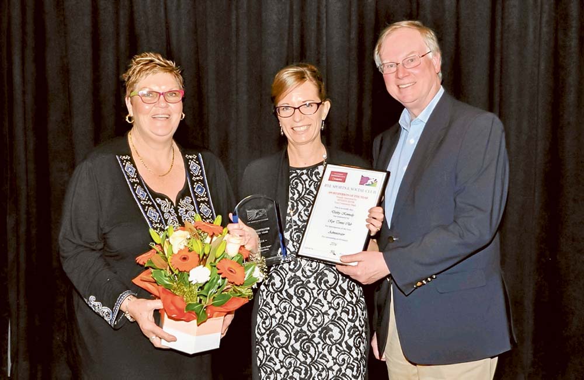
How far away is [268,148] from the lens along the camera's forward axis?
3.54m

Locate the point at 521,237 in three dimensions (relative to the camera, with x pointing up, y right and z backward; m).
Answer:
(-0.31, 1.52, -3.56)

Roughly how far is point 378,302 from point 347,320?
169 mm

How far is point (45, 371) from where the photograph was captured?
3.59m

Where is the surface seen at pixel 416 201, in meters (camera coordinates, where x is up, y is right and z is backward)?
(-0.05, 0.52, -2.24)

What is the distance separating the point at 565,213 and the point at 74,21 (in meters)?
3.42

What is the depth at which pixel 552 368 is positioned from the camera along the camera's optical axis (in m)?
3.67

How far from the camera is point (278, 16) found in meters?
3.46

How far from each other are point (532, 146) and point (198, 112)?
2188mm

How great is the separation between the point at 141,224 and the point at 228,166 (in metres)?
1.31

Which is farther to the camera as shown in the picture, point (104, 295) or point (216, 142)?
point (216, 142)

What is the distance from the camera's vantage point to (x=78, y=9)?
340 cm

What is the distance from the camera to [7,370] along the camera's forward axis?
12.0 feet

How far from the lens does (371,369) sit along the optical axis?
11.4 feet

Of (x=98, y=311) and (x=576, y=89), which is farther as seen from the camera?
(x=576, y=89)

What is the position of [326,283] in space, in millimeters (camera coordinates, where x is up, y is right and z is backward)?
(-441, 160, -2521)

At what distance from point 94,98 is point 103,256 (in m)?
1.51

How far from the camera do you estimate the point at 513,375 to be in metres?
3.62

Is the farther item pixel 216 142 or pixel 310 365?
pixel 216 142

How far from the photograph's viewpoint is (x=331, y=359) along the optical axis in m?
2.51

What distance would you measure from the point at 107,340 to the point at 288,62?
2.05m
